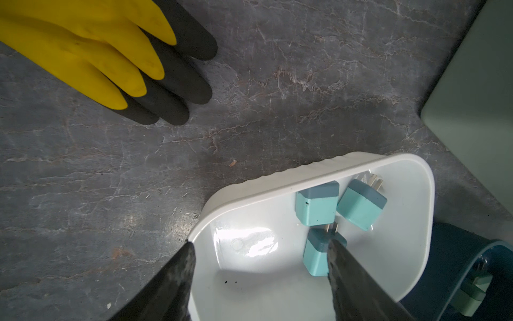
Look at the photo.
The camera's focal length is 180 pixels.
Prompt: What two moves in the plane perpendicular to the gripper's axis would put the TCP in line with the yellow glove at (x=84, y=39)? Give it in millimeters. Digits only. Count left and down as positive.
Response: 121, -100

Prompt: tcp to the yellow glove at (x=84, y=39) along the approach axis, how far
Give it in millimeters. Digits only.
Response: 83

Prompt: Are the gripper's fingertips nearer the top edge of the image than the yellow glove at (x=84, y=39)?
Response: no

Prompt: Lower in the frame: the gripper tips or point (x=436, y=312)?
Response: point (x=436, y=312)

